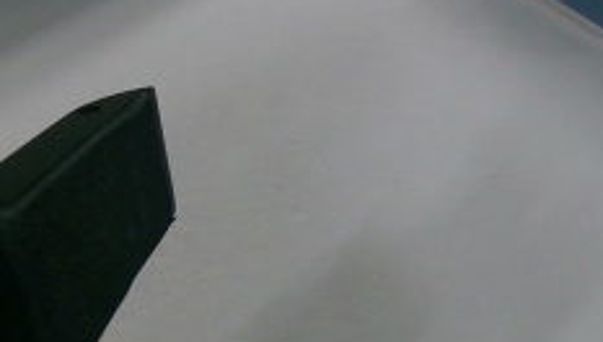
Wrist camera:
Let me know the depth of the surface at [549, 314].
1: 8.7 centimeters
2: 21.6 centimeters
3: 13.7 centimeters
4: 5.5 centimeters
3
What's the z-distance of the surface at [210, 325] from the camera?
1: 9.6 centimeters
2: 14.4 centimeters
2
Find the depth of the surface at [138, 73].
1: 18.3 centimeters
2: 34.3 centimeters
1
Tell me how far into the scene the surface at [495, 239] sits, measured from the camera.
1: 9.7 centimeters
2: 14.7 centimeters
2
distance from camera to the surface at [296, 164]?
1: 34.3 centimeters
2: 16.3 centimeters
2
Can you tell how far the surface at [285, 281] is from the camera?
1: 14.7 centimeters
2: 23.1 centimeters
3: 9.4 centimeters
1
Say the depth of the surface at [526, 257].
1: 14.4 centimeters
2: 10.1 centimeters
1
